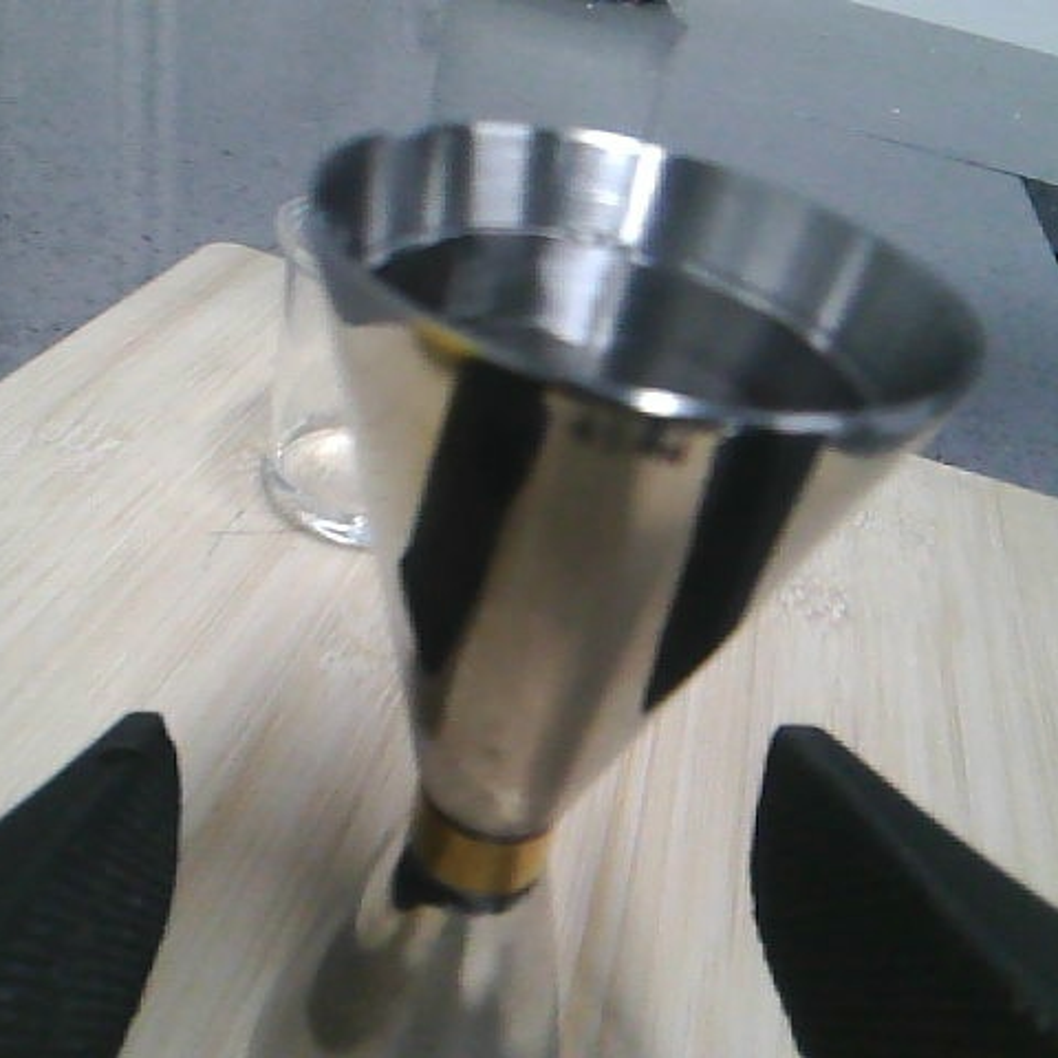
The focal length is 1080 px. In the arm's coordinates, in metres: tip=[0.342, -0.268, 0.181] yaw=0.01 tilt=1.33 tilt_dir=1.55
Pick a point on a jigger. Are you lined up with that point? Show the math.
Jigger: pixel (598, 497)
Spot straight below the gripper: (440, 921)
Error right in the picture ≈ -0.001 m
Error up in the picture ≈ -0.020 m, ignoring height (the point only appears above the landing spot because of the viewpoint)
Picture right, in the arm's axes = (cos(yaw), sin(yaw)) = (cos(0.01), sin(0.01)) = (1.000, 0.010)
Picture up, in the arm's axes = (-sin(yaw), cos(yaw)) = (-0.010, 1.000)
Move = error right × picture right + error up × picture up = -0.001 × (1.000, 0.010) + (-0.020) × (-0.010, 1.000) = (-0.001, -0.020) m
Target = tip + move = (0.342, -0.268) + (-0.001, -0.020) = (0.341, -0.288) m
Length of the move = √((-0.001)² + (-0.020)²) = 0.02002 m
Lined up (within 0.02 m)? 0.02002 ≥ 0.02, so no
